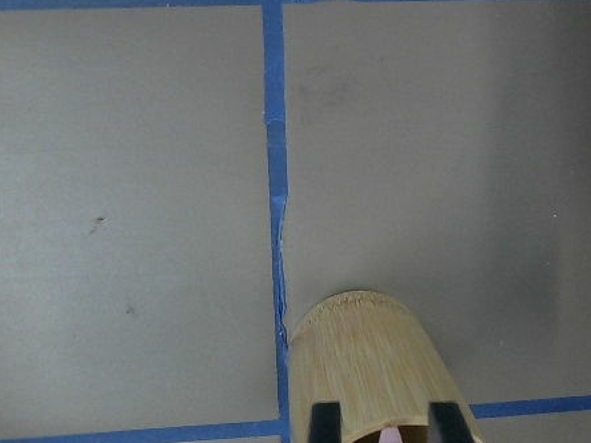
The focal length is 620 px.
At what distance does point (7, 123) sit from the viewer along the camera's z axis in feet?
1.035

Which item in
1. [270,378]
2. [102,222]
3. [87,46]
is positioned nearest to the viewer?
[87,46]

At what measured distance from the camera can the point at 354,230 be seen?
334mm

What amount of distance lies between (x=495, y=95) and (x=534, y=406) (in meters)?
0.189

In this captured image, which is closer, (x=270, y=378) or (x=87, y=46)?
(x=87, y=46)

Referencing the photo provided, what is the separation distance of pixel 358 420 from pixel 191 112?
17.3cm

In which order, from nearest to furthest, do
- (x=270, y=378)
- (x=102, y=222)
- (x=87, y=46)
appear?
(x=87, y=46) < (x=102, y=222) < (x=270, y=378)

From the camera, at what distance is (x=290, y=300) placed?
13.54 inches

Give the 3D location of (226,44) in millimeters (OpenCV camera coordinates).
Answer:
(-34, -87, 307)

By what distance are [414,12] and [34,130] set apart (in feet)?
0.651

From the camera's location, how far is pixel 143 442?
364 millimetres

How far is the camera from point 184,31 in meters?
0.305

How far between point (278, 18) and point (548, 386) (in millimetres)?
263

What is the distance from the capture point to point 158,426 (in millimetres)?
362

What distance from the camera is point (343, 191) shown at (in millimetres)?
328

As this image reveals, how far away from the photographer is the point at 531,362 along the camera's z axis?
358 millimetres

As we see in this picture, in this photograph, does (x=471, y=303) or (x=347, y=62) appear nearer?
(x=347, y=62)

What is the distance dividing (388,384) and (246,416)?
0.141 metres

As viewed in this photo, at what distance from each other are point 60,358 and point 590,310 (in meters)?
0.302

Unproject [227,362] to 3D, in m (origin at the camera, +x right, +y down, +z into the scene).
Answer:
(-0.038, 0.079, 0.352)

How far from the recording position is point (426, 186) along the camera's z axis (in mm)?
328

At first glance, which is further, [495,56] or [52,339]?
[52,339]

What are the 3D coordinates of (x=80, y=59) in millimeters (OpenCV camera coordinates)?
(-104, -79, 308)
